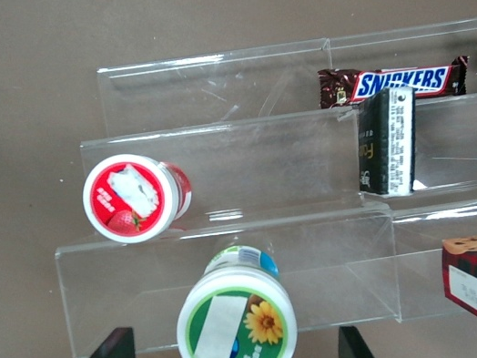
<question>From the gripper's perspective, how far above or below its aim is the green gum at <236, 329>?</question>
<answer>Up by 0.001 m.</answer>
